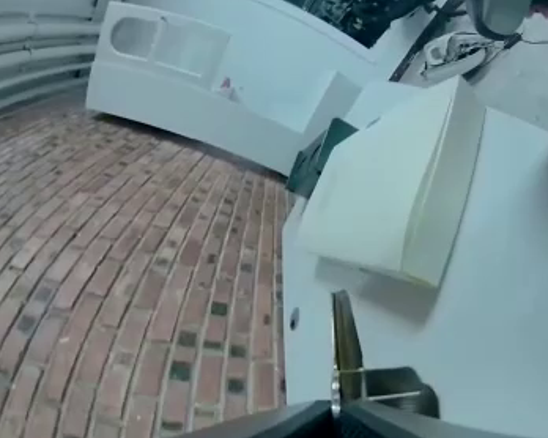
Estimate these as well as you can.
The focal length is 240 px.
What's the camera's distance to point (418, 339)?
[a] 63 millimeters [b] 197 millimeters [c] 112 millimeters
b
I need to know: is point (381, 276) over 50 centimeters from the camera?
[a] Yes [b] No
b
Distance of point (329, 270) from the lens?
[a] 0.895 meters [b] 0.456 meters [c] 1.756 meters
b
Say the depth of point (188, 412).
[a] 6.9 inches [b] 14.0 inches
b
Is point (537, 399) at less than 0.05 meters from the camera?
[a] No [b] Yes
a
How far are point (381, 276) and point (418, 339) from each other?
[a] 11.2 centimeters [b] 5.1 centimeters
a
